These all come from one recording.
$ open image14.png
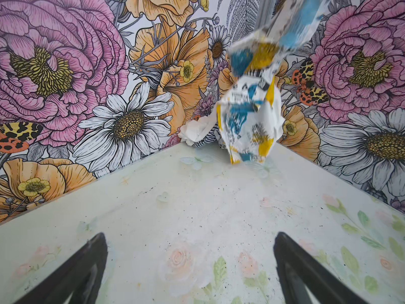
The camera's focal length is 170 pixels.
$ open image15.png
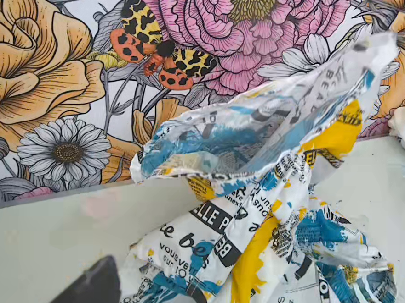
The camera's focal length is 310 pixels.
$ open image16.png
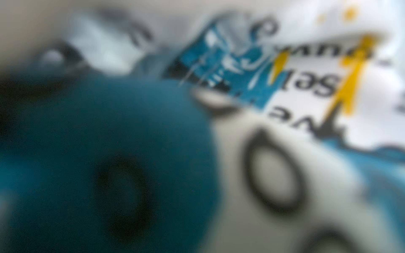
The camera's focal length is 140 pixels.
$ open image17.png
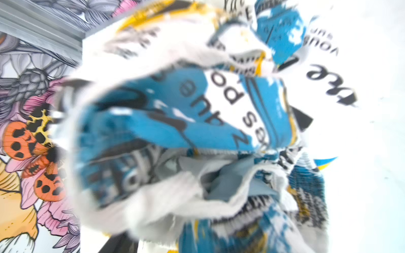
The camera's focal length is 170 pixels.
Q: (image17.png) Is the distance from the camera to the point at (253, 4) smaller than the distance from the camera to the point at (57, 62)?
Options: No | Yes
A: Yes
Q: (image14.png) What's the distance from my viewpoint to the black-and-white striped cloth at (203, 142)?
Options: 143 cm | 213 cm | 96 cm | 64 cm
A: 64 cm
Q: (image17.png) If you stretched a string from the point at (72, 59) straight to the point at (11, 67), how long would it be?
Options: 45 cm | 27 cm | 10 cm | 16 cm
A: 10 cm
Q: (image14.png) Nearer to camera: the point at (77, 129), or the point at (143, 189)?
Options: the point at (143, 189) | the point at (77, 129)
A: the point at (77, 129)
